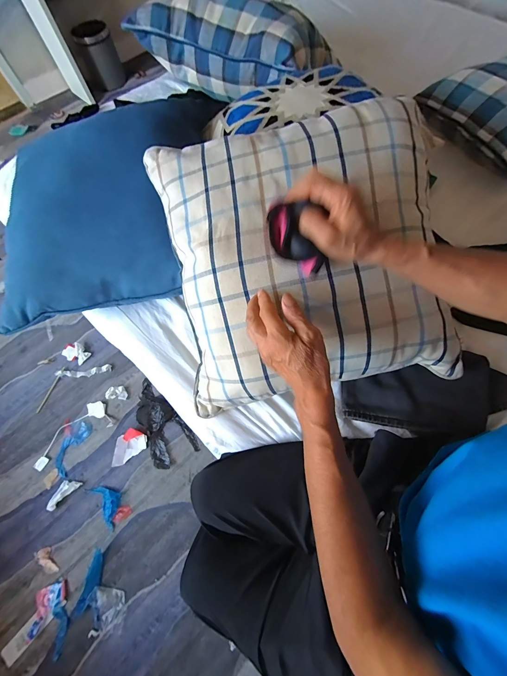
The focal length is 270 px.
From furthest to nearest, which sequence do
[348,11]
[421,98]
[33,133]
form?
[33,133], [348,11], [421,98]

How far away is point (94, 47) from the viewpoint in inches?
53.95

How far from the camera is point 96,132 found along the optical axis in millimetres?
511

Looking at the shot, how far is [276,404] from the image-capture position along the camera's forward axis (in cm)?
51.1

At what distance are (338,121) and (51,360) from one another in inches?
47.03

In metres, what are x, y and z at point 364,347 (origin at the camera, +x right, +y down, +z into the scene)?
(0.168, 0.014, 0.402)

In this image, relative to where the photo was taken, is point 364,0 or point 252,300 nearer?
point 252,300

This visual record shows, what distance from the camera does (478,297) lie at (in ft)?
1.048

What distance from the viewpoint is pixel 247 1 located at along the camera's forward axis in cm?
59.9

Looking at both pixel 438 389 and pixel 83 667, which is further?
pixel 83 667

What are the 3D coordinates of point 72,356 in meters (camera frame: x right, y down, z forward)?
(-0.713, 0.074, 1.050)

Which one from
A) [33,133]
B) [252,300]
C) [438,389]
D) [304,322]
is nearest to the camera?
[304,322]

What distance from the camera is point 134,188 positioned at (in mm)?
491

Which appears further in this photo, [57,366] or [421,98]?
[57,366]

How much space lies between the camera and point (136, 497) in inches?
34.67

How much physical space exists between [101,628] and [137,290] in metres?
0.933

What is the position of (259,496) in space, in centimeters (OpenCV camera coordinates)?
(1.0, 25.0, 42.0)

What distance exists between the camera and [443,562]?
0.212 m

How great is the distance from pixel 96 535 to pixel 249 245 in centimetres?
100.5

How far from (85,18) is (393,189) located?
190.2cm

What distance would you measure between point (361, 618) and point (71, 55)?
2.196m

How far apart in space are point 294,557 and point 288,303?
37.4 centimetres

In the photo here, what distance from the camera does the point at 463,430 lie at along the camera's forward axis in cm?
45.4
